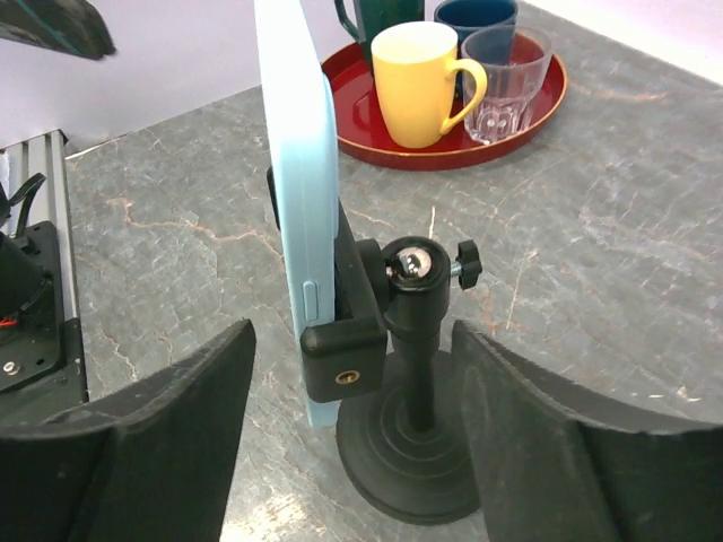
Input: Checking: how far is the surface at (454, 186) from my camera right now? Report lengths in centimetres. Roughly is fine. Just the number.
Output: 44
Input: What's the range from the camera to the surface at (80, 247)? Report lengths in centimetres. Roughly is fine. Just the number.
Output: 45
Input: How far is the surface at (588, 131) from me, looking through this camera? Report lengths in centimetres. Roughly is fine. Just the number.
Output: 47
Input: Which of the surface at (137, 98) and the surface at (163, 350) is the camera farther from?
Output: surface at (137, 98)
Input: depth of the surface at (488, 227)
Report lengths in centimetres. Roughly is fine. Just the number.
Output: 40
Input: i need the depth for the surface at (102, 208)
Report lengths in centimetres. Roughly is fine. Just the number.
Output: 49
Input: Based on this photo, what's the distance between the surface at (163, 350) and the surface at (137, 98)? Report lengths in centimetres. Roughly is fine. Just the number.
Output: 44
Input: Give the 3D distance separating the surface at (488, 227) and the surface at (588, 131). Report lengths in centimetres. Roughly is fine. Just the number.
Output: 18
